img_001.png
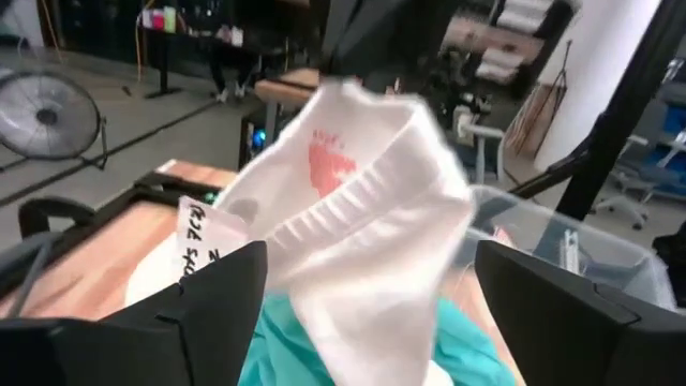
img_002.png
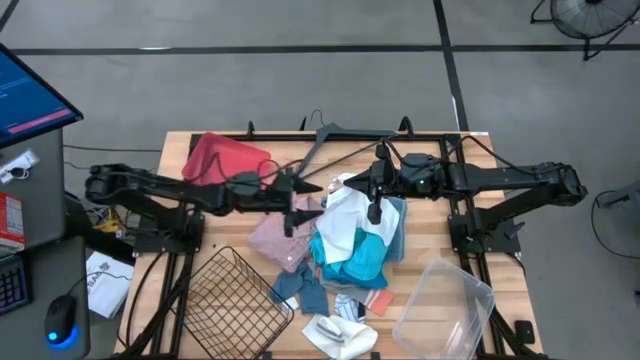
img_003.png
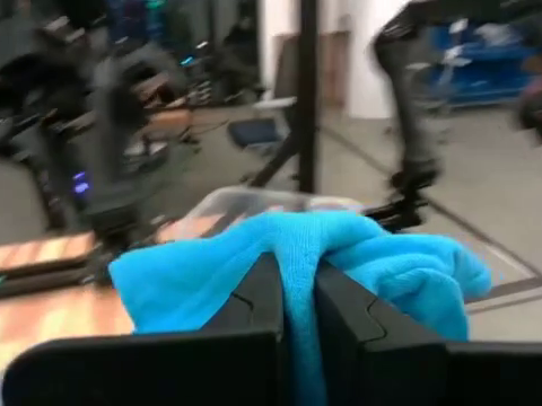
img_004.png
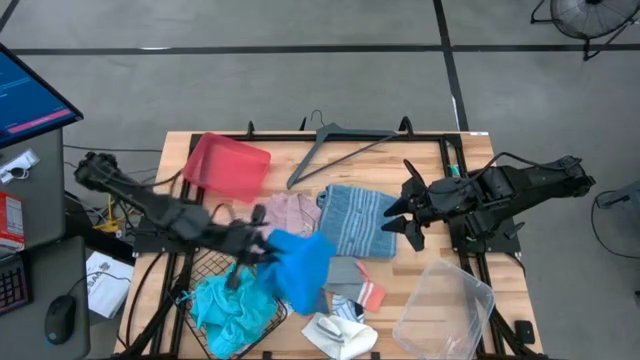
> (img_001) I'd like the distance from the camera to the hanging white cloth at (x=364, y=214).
0.13 m
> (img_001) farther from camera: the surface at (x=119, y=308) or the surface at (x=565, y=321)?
the surface at (x=119, y=308)
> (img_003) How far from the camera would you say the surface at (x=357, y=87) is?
4.47 m
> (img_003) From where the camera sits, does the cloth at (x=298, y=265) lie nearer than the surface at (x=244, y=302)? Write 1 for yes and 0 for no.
0
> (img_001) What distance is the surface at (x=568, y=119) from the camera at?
3.97 m
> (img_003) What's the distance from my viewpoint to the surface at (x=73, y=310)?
0.60 m
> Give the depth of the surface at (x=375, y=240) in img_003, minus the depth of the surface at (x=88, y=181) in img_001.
-2.18 m
